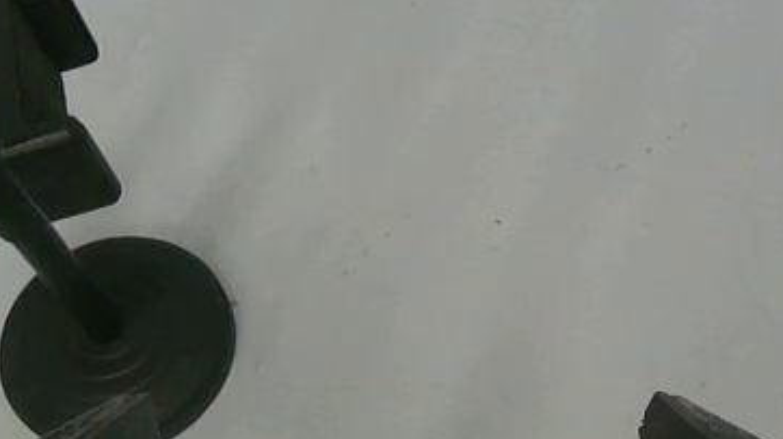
Prompt: find the forward offset of the black phone stand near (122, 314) from the fingertips along the gripper's pointing direction
Response: 17.3 centimeters

Prompt: Give the lateral move that would center the gripper on the black phone stand.
Response: left by 13.2 centimeters

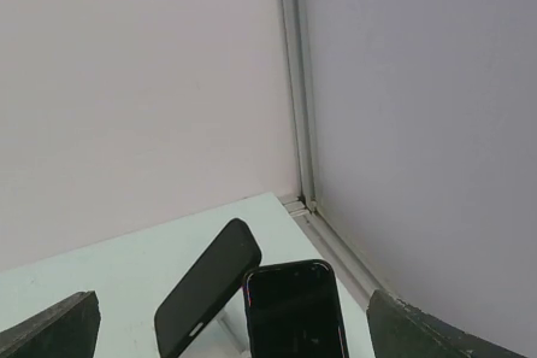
Prompt: find the forward offset of the phone near (212, 280) from the fingertips along the gripper's pointing direction
Response: 17.8 centimeters

Prompt: Give the lateral move that would center the gripper on the phone near (212, 280).
Response: left by 2.0 centimeters

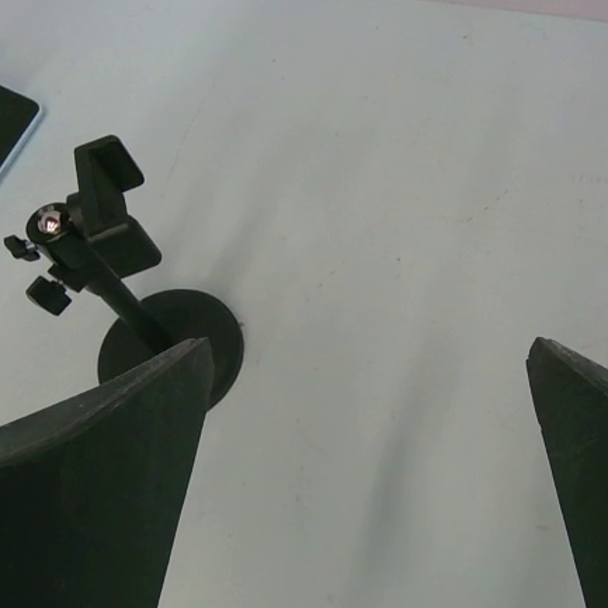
Prompt: find the forward offset of the black phone stand near (93, 242) from the fingertips along the gripper's pointing direction
Response: 10.4 centimeters

Prompt: Give the lateral move that would center the gripper on the black phone stand near (93, 242).
Response: left by 13.5 centimeters

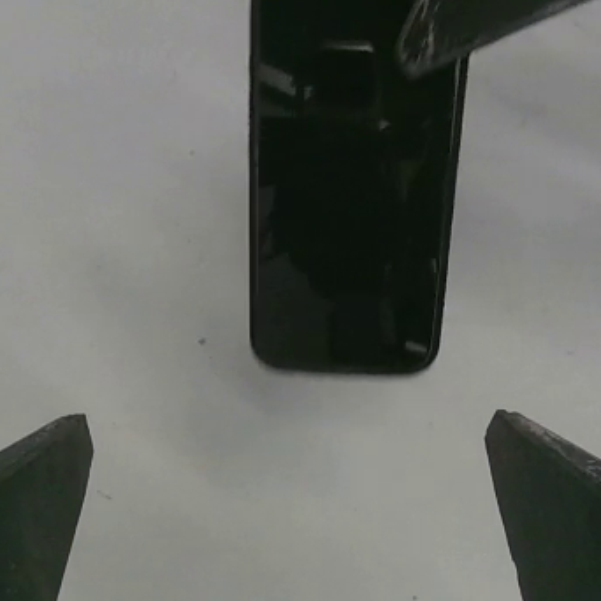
Prompt: find the forward offset of the glossy black rectangular phone from the fingertips along the gripper's pointing direction
Response: 13.3 centimeters

Prompt: Give the lateral move that would center the gripper on the glossy black rectangular phone.
Response: right by 2.2 centimeters

